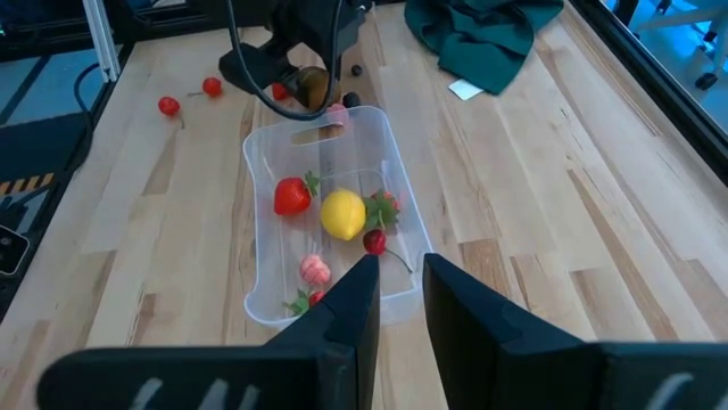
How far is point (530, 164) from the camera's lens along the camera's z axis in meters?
0.410

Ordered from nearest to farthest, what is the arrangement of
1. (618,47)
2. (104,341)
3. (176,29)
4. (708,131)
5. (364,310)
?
(364,310)
(104,341)
(708,131)
(618,47)
(176,29)

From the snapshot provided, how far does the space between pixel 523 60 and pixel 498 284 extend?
0.333 m

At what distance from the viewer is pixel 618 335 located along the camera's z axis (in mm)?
303

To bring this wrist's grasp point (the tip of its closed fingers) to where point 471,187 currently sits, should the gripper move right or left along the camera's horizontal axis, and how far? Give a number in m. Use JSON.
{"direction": "right", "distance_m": 0.099}

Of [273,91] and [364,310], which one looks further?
[273,91]

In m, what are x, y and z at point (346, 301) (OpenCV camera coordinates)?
(-0.005, 0.019, 0.074)

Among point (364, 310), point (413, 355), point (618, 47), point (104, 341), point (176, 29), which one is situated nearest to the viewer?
point (364, 310)

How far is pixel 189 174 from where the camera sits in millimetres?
446

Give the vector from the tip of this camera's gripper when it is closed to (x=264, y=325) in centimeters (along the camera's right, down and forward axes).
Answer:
(-10.5, 8.8, 22.2)

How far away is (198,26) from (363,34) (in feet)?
0.957

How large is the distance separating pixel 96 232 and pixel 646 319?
553 mm

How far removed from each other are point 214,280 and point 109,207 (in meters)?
0.179

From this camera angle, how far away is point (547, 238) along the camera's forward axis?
35.7 cm

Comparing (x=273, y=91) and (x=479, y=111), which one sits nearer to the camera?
(x=479, y=111)

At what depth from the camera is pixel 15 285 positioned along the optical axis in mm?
374

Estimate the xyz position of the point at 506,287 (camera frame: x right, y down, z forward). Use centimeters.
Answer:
(12.4, 7.3, 33.4)

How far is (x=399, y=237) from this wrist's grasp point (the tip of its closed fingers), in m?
0.264

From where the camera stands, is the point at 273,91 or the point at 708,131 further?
the point at 273,91

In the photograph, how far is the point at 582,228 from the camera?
1.180ft

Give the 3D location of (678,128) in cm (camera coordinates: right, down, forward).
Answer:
(35.0, -8.9, 41.5)

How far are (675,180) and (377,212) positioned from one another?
1.024ft

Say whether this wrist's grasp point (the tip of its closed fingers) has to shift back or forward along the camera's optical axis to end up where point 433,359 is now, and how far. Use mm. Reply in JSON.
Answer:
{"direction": "forward", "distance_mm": 196}

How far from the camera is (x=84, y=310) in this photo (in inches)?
14.08

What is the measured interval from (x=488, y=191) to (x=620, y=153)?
159 millimetres

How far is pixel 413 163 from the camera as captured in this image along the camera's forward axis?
1.399ft

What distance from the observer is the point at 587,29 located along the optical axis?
53.9 cm
